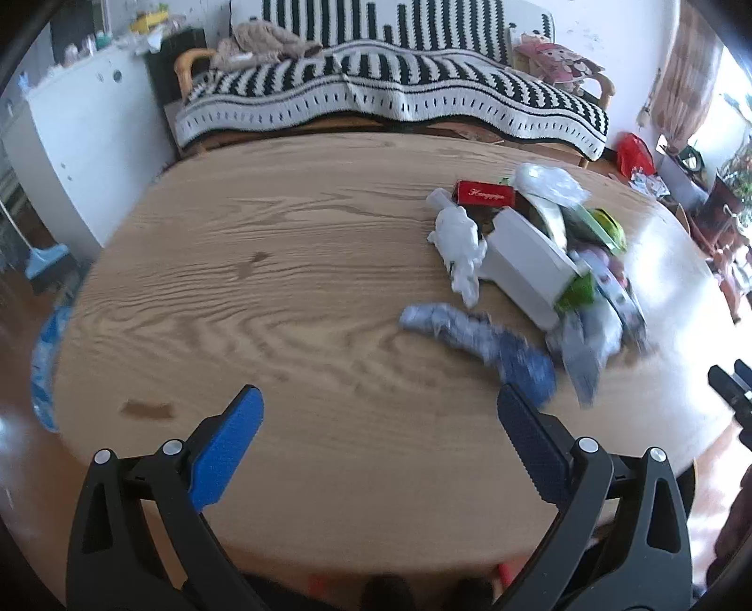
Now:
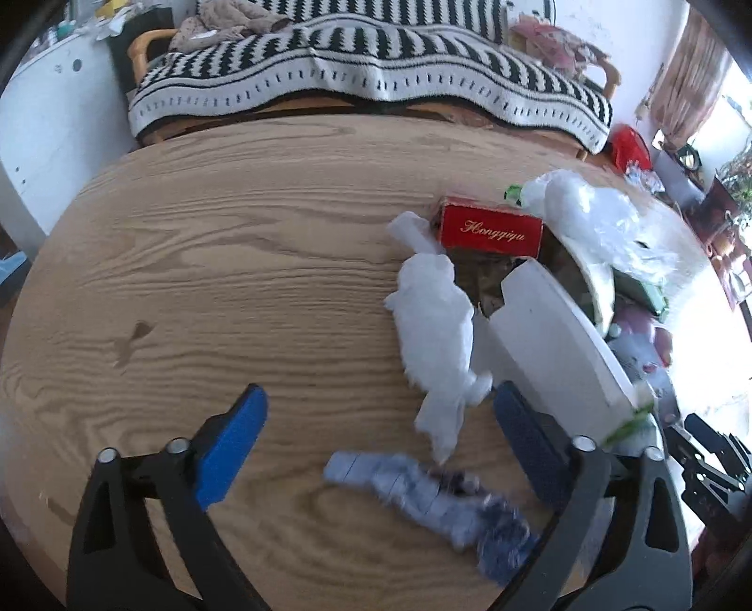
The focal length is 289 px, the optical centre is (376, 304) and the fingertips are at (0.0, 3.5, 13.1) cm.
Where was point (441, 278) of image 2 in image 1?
[459, 214]
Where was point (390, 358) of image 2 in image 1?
[435, 266]
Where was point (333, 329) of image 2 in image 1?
[398, 251]
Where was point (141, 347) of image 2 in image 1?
[262, 265]
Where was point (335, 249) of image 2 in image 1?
[393, 212]
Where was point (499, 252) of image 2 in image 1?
[491, 205]
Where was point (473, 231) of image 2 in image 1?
[475, 194]
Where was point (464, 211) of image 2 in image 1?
[470, 184]
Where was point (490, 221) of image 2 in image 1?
[485, 189]
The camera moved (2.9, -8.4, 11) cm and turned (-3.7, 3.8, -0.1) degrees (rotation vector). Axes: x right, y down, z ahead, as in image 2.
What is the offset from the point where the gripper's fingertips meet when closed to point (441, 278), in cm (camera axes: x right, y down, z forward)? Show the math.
Match in image 1: (459, 214)
Lens distortion: too large to triangulate
Depth ≈ 13.6 cm
Right of the camera = (x − centre x) × depth ÷ focal length = (441 − 376) × 13.6 ÷ 289 = 3.1 cm
Down from the camera = (y − centre y) × depth ÷ focal length = (278 − 304) × 13.6 ÷ 289 = -1.2 cm
Offset = (right, down, depth) − fingertips = (3.1, -1.2, 13.6) − (0.0, 3.5, 13.1) = (3.1, -4.7, 0.5) cm
Is that point where the fingertips would close? no
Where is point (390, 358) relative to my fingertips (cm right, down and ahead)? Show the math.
Match in image 1: (435, 266)
Lens distortion: small
Without the rotation = (435, 266) rotated by (3.7, -3.8, 0.1) degrees = (416, 247)
Shift in y = 247 − 358 = -111 px
Pixels from centre = 247 − 304 = -57 px
Depth = (focal length × move down − pixels from centre × move ahead) ÷ shift = (289 × (-8.4) − (-57) × 11) ÷ (-111) = (-2427.6 − (-627)) ÷ (-111) = -1800.6 ÷ (-111) = 16.2 cm
Right of the camera = (x − centre x) × depth ÷ focal length = (390 − 376) × 16.2 ÷ 289 = 0.8 cm
Down from the camera = (y − centre y) × depth ÷ focal length = (358 − 304) × 16.2 ÷ 289 = 3.0 cm
Offset = (right, down, depth) − fingertips = (0.8, 3.0, 16.2) − (0.0, 3.5, 13.1) = (0.8, -0.5, 3.1) cm
Is that point where the fingertips would close? no
